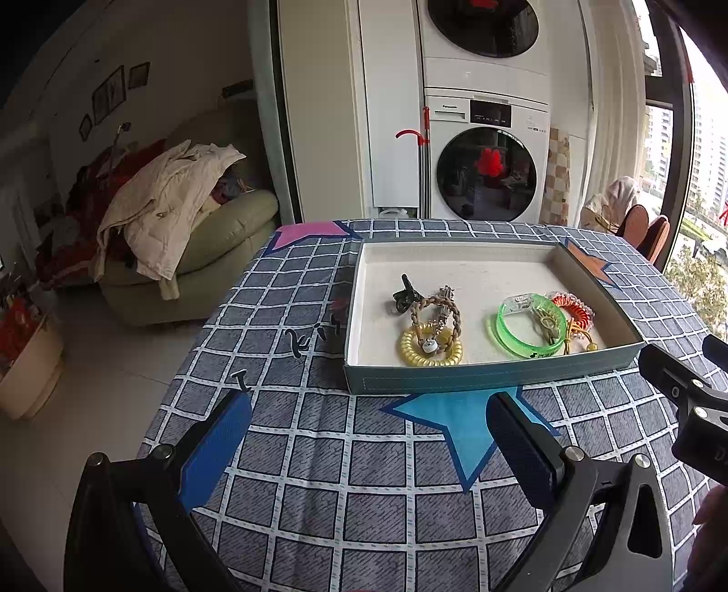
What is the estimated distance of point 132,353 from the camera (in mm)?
1041

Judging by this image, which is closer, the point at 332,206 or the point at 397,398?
the point at 397,398

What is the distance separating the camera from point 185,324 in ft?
3.82

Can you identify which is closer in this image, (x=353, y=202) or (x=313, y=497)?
(x=313, y=497)

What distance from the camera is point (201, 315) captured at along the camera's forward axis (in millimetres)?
1020

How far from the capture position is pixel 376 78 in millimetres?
937

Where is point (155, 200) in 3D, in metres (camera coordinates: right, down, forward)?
(-0.768, -0.404, 0.745)

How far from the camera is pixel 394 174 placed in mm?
1237

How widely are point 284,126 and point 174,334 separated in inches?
41.32

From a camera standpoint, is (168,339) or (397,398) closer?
(397,398)

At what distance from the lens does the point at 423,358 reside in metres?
0.23

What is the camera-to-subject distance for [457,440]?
178mm

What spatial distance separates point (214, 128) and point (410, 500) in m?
1.67

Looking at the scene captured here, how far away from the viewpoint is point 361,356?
248 millimetres

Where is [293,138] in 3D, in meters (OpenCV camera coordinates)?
(-0.280, -0.660, 0.901)

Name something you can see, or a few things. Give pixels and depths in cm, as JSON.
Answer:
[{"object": "sofa", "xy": [219, 237], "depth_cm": 81.7}, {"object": "blue star", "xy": [455, 419], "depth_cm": 19.2}]

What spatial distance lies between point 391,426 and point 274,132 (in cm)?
112.2

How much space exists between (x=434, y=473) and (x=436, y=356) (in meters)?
0.10
